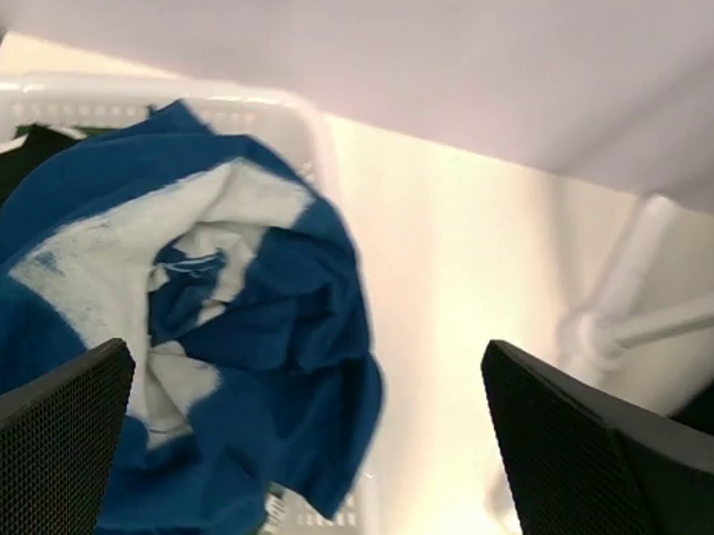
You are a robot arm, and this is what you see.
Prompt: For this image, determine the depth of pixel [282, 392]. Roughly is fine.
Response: Approx. 32 centimeters.

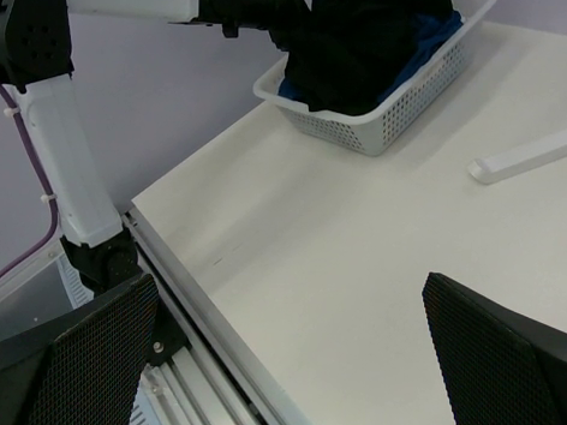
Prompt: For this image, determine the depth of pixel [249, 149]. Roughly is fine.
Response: Approx. 85 centimeters.

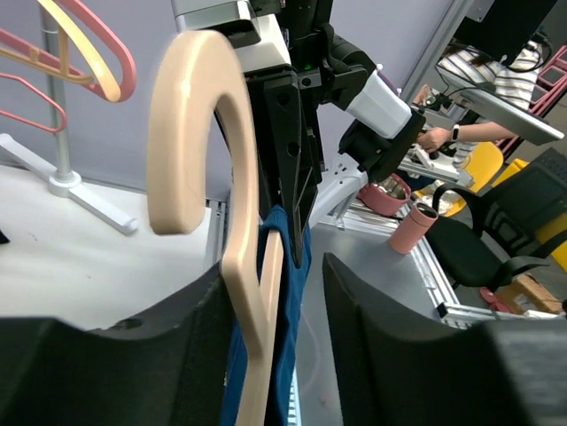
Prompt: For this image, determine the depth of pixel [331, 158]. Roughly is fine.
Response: Approx. 82 centimeters.

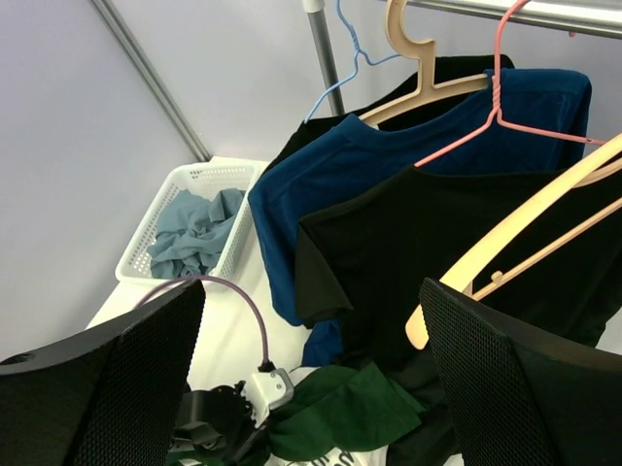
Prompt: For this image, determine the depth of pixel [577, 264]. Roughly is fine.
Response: Approx. 45 centimeters.

